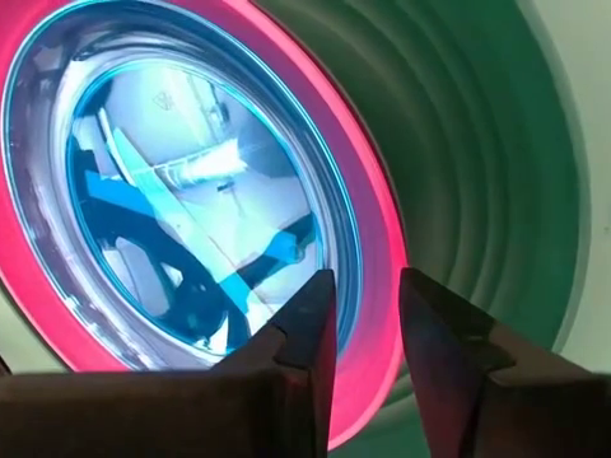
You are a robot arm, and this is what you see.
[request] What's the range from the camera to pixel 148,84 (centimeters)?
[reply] Roughly 15.9 cm from the viewpoint.
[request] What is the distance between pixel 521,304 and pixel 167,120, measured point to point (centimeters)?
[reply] Somewhere around 15.1 cm.
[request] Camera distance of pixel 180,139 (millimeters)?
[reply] Close to 164 mm.
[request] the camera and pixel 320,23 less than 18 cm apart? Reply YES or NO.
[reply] YES.
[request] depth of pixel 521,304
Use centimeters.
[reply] Its depth is about 14.8 cm.
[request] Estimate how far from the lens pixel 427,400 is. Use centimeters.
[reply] The camera is 8.6 cm from pixel 427,400.
